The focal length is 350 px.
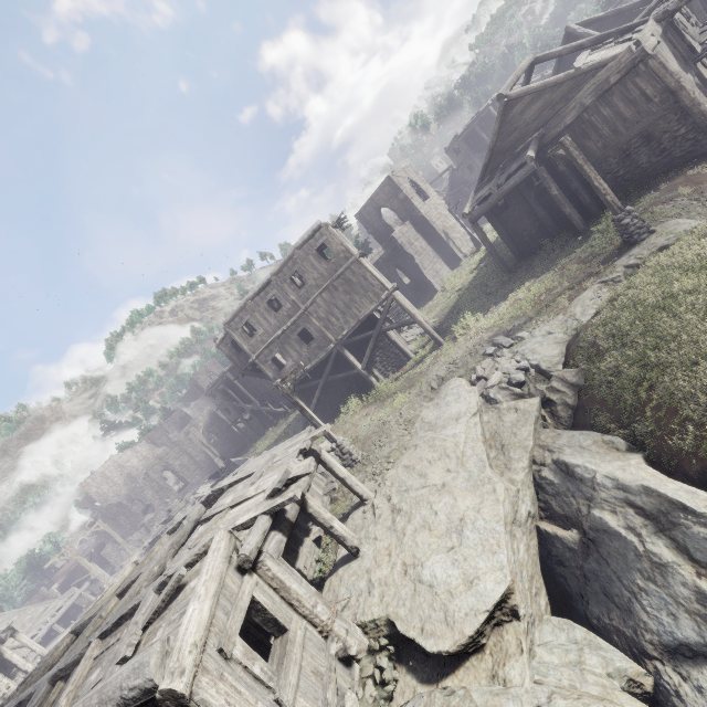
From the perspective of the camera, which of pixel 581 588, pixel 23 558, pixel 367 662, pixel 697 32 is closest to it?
pixel 367 662

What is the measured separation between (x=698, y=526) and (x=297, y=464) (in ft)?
24.5

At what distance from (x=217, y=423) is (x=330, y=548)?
4458 cm

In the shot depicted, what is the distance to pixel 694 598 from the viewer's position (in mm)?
5500

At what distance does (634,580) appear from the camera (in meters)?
6.29

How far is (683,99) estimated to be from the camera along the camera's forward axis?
14.7 m

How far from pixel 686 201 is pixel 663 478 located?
1302 centimetres

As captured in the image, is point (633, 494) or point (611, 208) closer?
point (633, 494)

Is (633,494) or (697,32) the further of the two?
(697,32)

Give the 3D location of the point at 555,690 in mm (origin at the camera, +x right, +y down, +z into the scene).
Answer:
(2832, 4740, 4965)

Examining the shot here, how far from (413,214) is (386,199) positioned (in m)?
3.30

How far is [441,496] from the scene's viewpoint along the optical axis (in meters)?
9.21

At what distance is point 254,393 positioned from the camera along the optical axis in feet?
154

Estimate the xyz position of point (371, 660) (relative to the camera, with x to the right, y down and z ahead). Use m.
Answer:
(0.35, 5.93, 6.84)

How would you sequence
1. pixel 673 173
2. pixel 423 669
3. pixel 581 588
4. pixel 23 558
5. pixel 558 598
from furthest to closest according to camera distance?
pixel 23 558, pixel 673 173, pixel 558 598, pixel 581 588, pixel 423 669

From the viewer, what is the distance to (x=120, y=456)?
204 feet

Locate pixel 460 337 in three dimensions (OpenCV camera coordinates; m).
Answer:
(6.01, -0.90, 19.94)

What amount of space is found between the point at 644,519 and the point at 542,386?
560 cm

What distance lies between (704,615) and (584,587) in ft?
7.06

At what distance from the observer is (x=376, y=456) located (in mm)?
13844

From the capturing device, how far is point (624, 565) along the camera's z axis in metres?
6.52

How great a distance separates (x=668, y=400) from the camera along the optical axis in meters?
7.41
